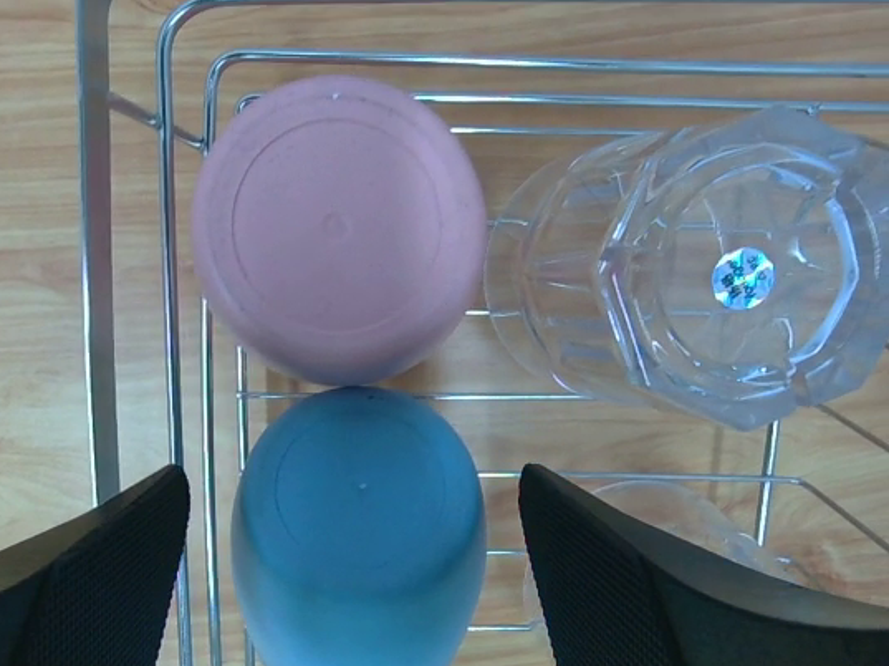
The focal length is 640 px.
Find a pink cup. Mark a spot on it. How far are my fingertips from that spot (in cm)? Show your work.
Where the fingertips would meet: pixel (353, 477), depth: about 14.9 cm
Pink cup: pixel (341, 217), depth: about 11.1 cm
Ahead = object depth - fingertip depth = 11.1 - 14.9 = -3.8 cm
Right of the fingertips: about -0.2 cm
Down from the fingertips: about -5.0 cm
Distance = sqrt(ahead^2 + right^2 + down^2) = sqrt((-3.8)^2 + (-0.2)^2 + (-5.0)^2) = 6.3 cm
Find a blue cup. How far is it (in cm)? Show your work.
Pixel: (360, 542)
Edge pixels: (232, 553), (485, 553)
Apparent size = 485 - 232 = 253 px
Real size: about 5.6 cm
Depth = focal length * real size / apparent size = 640 * 5.6 / 253 = 14.2 cm
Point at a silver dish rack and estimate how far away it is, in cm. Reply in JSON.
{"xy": [98, 101], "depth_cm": 13.0}
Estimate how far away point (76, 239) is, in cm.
24.0
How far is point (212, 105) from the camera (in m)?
0.23
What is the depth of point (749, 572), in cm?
8.1
